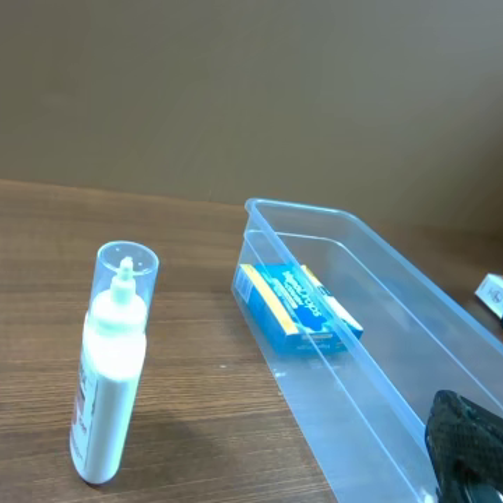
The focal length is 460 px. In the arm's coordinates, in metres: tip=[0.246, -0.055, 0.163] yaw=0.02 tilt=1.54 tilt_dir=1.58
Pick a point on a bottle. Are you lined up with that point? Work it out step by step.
Bottle: pixel (113, 344)
Where the gripper would land if lowered straight down: below the picture
Gap right in the picture ≈ -0.028 m
Gap up in the picture ≈ 0.101 m
Picture right, in the arm's axes = (cos(yaw), sin(yaw)) = (cos(0.02), sin(0.02)) = (1.000, 0.020)
Picture up, in the arm's axes = (-sin(yaw), cos(yaw)) = (-0.020, 1.000)
Move = gap right × picture right + gap up × picture up = -0.028 × (1.000, 0.020) + 0.101 × (-0.020, 1.000) = (-0.030, 0.100) m
Goal = tip + move = (0.246, -0.055) + (-0.030, 0.100) = (0.216, 0.045) m
Distance to move = √((-0.030)² + 0.100²) = 0.104 m
Lined up (within 0.02 m)? 0.104 ≥ 0.02, so no
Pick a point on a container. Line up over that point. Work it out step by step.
Container: pixel (358, 391)
Where the gripper would land if lowered straight down: below the picture
Gap right in the picture ≈ 0.118 m
Gap up in the picture ≈ 0.133 m
Picture right, in the arm's axes = (cos(yaw), sin(yaw)) = (cos(0.02), sin(0.02)) = (1.000, 0.020)
Picture up, in the arm's axes = (-sin(yaw), cos(yaw)) = (-0.020, 1.000)
Move = gap right × picture right + gap up × picture up = 0.118 × (1.000, 0.020) + 0.133 × (-0.020, 1.000) = (0.115, 0.135) m
Goal = tip + move = (0.246, -0.055) + (0.115, 0.135) = (0.361, 0.080) m
Distance to move = √(0.115² + 0.135²) = 0.177 m
Lined up before the move (within 0.02 m)? 0.177 ≥ 0.02, so no
